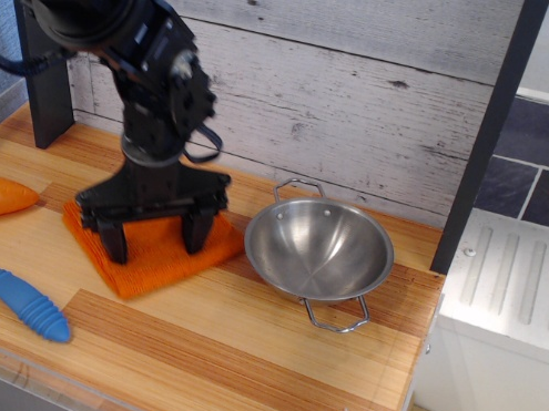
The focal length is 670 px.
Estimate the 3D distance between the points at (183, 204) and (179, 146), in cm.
6.4
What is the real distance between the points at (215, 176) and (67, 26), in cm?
19.5
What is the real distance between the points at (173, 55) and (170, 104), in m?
0.043
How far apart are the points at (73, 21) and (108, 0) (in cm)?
1.6
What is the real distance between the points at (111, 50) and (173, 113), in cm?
7.2
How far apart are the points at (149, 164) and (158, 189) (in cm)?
3.5
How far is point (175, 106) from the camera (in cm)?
35.6
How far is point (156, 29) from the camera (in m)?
0.308
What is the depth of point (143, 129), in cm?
38.4
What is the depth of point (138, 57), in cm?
31.0
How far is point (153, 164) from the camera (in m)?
0.394
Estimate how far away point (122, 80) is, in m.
0.377
